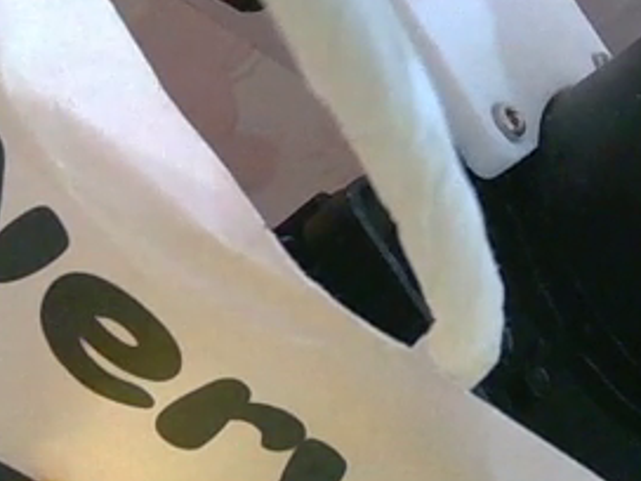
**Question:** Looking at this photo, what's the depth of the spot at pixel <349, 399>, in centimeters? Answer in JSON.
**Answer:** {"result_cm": 7.6}

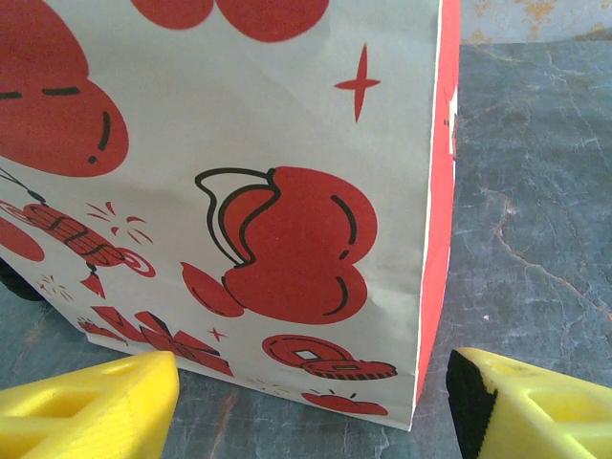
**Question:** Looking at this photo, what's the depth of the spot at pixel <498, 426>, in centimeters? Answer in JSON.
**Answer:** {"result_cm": 6.9}

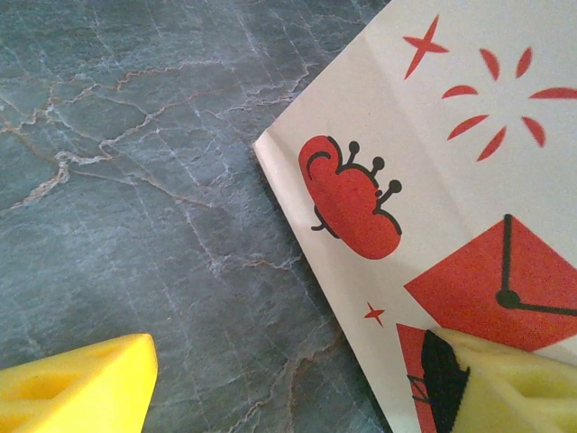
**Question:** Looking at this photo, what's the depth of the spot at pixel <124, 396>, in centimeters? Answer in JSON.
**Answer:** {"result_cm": 7.8}

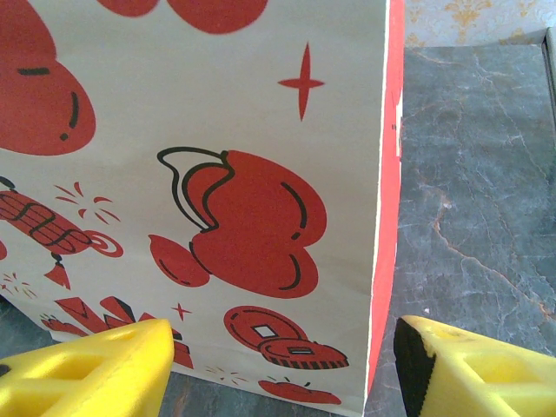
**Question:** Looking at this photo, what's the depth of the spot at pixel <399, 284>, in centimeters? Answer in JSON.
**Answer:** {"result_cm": 22.3}

